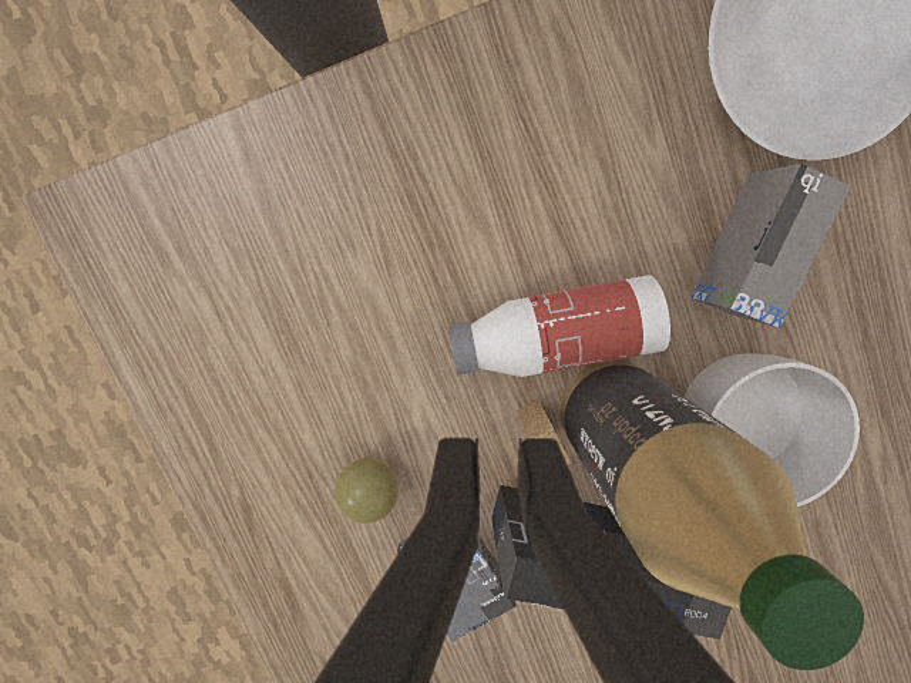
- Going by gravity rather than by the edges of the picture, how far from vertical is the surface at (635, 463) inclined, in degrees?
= 0
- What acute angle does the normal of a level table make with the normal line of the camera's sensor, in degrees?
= 11
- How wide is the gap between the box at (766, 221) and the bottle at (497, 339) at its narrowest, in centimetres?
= 3.1
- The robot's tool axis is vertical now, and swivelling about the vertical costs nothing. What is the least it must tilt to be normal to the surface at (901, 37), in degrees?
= 42
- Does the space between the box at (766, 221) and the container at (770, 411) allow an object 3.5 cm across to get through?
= no
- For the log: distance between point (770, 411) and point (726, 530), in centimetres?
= 20.6
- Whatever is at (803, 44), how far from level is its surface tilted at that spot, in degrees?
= 0
